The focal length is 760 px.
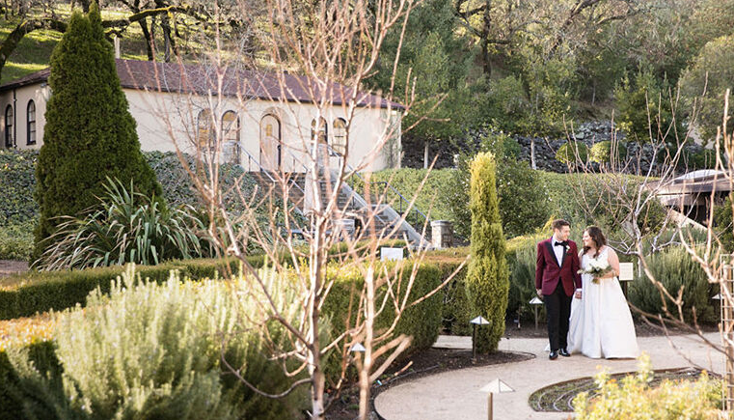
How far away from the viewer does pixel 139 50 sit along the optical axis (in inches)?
1819

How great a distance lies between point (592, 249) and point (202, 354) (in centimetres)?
673

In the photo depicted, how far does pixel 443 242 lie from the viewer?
1896 centimetres

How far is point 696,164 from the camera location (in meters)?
41.0

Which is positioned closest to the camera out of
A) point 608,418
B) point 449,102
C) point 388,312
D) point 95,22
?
point 608,418

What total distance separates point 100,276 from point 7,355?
4.11 metres

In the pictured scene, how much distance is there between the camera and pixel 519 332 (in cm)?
1258

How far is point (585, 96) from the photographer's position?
53863mm

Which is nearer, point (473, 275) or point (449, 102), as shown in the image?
point (473, 275)

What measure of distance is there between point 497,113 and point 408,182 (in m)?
14.4

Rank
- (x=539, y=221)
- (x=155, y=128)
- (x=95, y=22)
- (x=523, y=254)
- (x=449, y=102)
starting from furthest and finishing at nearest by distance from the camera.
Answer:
(x=449, y=102) > (x=155, y=128) > (x=539, y=221) > (x=523, y=254) > (x=95, y=22)

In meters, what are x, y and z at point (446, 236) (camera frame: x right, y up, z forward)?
(1.99, -0.66, 19.08)

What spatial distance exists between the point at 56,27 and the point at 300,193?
12.6 meters

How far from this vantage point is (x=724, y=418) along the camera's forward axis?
5.67 m

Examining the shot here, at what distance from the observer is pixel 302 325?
408 cm

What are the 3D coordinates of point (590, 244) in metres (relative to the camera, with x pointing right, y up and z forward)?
(2.99, -0.46, 10.10)

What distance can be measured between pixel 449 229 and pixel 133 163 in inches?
378

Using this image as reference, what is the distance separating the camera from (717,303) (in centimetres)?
1332

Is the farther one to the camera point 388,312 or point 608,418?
point 388,312

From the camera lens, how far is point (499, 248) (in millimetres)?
10115

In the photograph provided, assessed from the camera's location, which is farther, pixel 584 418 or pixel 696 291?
pixel 696 291

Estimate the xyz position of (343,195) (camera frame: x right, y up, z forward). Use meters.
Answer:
(-0.80, 0.50, 26.46)

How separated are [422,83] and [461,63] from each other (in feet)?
25.5
